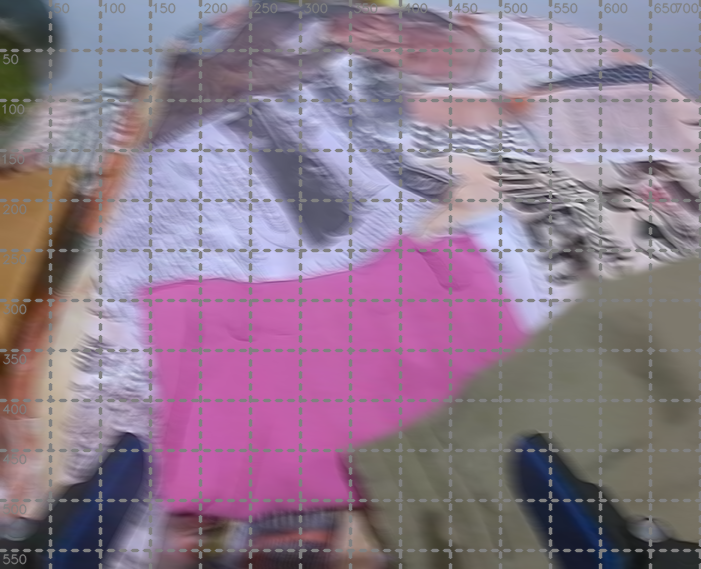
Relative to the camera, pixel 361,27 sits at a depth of 18.9 inches.
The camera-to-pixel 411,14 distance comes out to 20.0 inches.
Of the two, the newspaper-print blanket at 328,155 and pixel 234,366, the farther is the newspaper-print blanket at 328,155.
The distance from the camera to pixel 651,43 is 44.9 inches.
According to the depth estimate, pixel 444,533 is 7.1 inches from the camera.
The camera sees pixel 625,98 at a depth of 16.4 inches.
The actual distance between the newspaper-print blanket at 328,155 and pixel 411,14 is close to 10.9 inches.
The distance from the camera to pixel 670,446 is 6.6 inches.
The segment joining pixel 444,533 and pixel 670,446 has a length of 4.9 inches.
